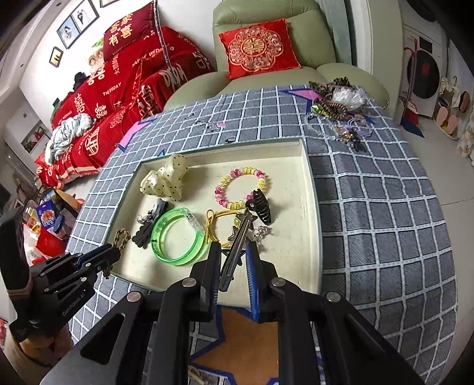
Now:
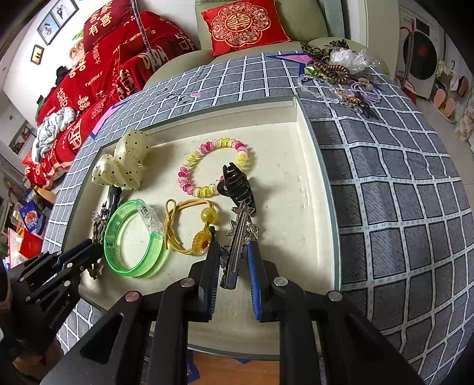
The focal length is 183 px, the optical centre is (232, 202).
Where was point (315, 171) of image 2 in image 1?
[310, 194]
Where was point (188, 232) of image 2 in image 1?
[223, 233]
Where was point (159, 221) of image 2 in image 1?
[200, 225]
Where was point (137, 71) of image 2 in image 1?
[158, 89]
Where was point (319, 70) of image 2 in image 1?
[322, 109]
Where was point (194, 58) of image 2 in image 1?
[212, 80]
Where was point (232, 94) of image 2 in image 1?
[252, 127]
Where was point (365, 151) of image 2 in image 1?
[350, 179]
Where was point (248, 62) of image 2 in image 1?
[265, 96]
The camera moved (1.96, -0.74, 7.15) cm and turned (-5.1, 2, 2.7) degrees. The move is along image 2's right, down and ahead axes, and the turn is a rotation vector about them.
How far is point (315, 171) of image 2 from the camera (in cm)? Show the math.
Same point in image 1: (310, 194)
Lens distortion: too large to triangulate
Estimated depth ≈ 12.5 cm
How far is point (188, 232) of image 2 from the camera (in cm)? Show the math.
Same point in image 1: (223, 233)
Lens distortion: small
Without the rotation = (223, 233) rotated by (5.1, -2, -2.7) degrees = (218, 217)
Shift in x = 218 − 188 = 30 px
Pixels from centre = 218 − 232 = -14 px
Depth = (focal length × move right − pixels from centre × move ahead) / shift = (183 × 1.96 − (-14) × 7.15) / 30 = (358.68 − (-100.1)) / 30 = 458.78 / 30 = 15.3 cm
